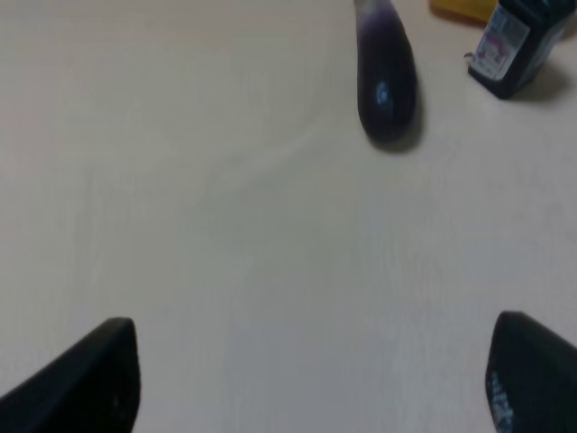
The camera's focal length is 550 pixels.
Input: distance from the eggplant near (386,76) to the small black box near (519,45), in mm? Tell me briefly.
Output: Estimated: 85 mm.
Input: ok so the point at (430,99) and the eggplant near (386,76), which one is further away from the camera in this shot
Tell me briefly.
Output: That would be the point at (430,99).
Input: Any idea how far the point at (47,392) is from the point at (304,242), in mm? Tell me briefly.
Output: It's about 259 mm.
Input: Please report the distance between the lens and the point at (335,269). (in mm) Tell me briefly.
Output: About 334 mm.
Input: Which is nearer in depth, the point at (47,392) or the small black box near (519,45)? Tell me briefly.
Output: Closer: the point at (47,392)
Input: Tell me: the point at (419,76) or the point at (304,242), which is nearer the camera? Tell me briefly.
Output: It looks like the point at (304,242) is nearer.
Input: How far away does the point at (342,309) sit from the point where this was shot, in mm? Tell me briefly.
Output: 321 mm, roughly.
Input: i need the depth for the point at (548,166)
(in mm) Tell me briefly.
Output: Depth: 371 mm.
